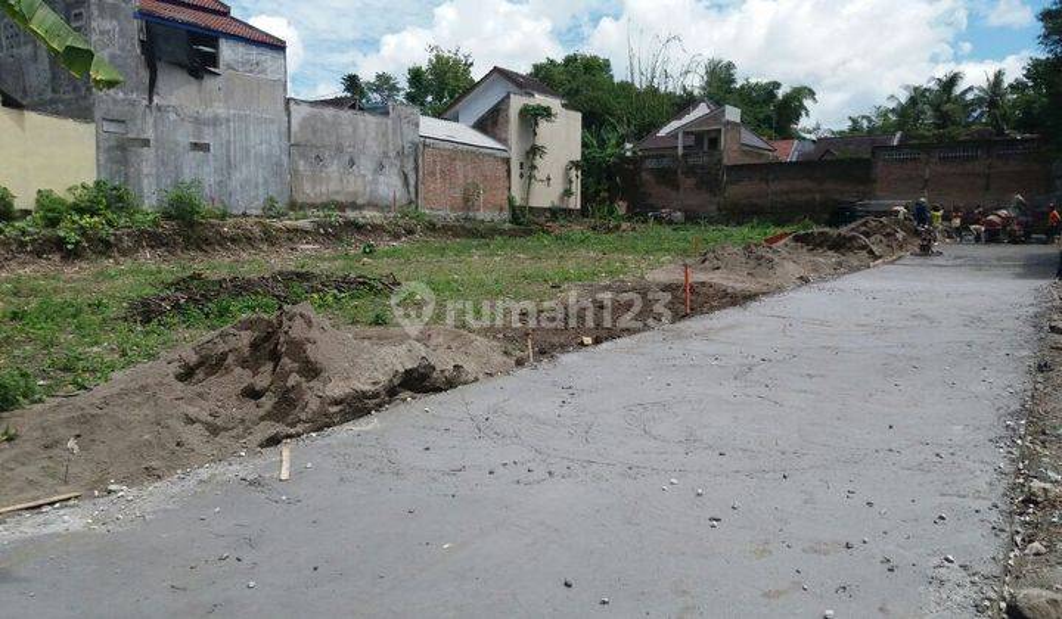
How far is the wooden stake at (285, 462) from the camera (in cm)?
556.8
